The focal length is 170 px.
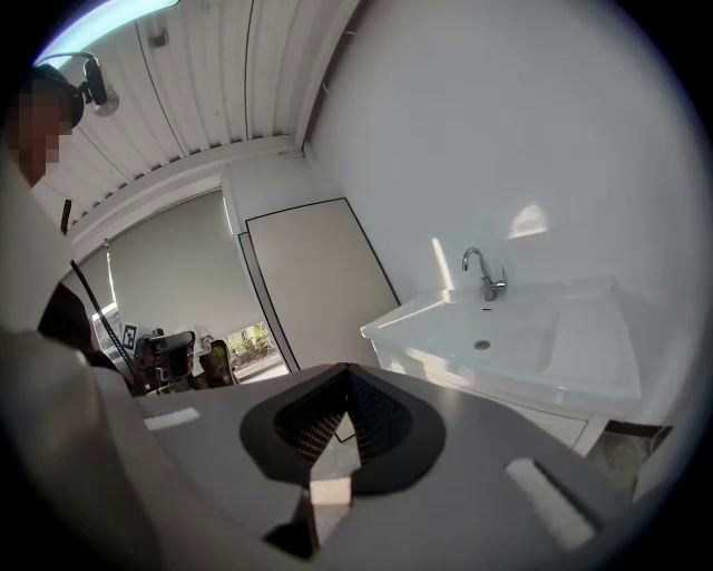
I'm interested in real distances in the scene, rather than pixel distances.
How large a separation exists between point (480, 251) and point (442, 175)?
1.367ft

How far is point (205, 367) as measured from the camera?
79.3 cm

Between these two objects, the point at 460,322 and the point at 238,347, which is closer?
the point at 460,322

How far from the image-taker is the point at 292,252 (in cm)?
121.1

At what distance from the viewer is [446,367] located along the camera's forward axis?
0.45 meters

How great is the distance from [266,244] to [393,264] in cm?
97.8

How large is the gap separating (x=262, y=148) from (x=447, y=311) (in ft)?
7.78

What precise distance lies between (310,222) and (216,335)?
150.7 cm

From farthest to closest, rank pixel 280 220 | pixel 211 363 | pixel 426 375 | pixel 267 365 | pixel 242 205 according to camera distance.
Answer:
1. pixel 267 365
2. pixel 242 205
3. pixel 280 220
4. pixel 211 363
5. pixel 426 375

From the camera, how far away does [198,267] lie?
1.42 metres

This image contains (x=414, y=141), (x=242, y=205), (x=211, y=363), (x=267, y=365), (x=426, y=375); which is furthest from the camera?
(x=267, y=365)

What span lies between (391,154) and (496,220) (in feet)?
2.38

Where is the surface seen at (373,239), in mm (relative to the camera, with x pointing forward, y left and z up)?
(1382, -173, 360)

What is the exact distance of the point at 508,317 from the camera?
1.635 feet

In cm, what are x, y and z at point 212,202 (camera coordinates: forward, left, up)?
(149.9, 161.9, 91.7)

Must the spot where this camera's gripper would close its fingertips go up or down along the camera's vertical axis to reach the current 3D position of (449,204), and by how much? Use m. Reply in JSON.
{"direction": "up", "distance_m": 0.442}

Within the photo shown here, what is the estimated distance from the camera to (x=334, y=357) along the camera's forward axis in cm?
112.7

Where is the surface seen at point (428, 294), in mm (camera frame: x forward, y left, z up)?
(1067, -501, -86)

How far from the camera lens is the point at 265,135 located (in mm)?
1465

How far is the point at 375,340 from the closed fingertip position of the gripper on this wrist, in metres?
0.77

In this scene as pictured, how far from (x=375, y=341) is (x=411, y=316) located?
0.26 metres

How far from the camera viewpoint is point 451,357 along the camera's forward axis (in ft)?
1.45

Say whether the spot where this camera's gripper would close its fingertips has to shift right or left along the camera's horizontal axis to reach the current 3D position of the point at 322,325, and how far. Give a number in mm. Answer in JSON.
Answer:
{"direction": "left", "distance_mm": 208}

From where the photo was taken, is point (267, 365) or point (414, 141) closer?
point (414, 141)

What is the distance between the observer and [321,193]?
72.47 inches

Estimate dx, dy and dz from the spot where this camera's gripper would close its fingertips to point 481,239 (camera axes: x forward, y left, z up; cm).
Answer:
(55.7, -60.7, 25.3)
